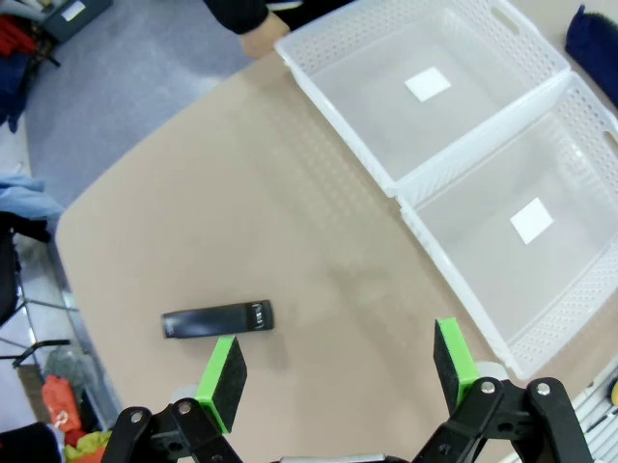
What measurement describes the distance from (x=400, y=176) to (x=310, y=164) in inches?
4.07

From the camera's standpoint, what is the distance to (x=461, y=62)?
1.294ft

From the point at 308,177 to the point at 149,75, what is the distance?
1.68 meters

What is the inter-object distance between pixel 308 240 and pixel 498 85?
319 millimetres

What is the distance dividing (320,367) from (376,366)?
6.0 centimetres

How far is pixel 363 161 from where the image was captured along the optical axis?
365 millimetres

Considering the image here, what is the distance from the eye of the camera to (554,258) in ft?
1.11

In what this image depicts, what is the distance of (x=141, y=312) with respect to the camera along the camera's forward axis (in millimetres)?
399

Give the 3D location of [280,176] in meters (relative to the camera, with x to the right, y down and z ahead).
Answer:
(-0.034, -0.071, 0.402)

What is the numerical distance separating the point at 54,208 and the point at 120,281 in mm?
1393

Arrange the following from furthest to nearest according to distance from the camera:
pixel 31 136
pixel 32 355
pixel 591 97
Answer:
pixel 31 136
pixel 32 355
pixel 591 97

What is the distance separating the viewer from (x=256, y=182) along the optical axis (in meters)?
0.41

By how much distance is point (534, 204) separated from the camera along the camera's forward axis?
352 millimetres

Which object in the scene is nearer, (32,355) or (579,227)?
(579,227)

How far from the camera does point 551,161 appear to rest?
35.6 cm

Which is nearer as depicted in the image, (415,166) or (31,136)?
(415,166)

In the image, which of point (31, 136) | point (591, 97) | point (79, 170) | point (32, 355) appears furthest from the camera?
point (31, 136)

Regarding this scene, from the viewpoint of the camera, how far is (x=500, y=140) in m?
0.35

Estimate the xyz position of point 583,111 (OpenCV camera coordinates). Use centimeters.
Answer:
(33.5, -15.4, 31.5)

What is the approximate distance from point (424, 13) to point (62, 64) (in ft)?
8.27

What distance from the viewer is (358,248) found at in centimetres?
37.6

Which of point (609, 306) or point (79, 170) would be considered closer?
point (609, 306)

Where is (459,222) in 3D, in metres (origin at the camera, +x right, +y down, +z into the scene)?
(0.163, -0.016, 0.362)
